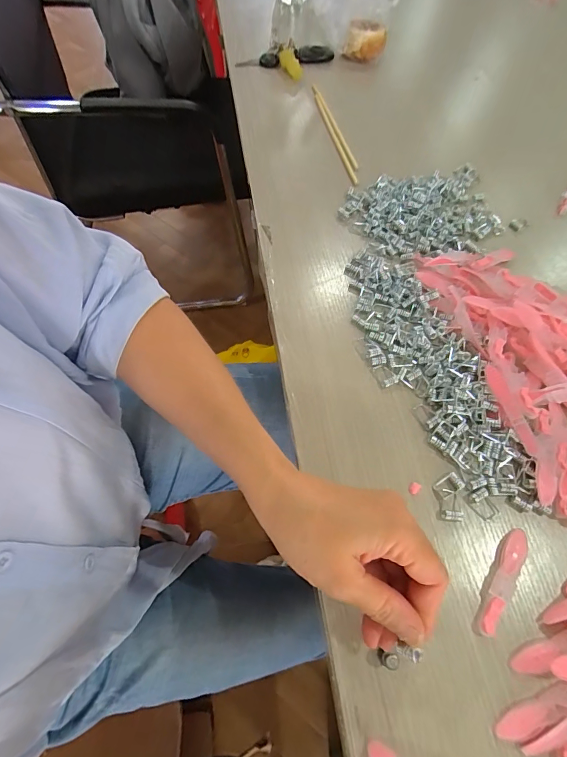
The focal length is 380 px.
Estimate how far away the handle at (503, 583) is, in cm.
26.8
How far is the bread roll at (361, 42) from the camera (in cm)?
56.6
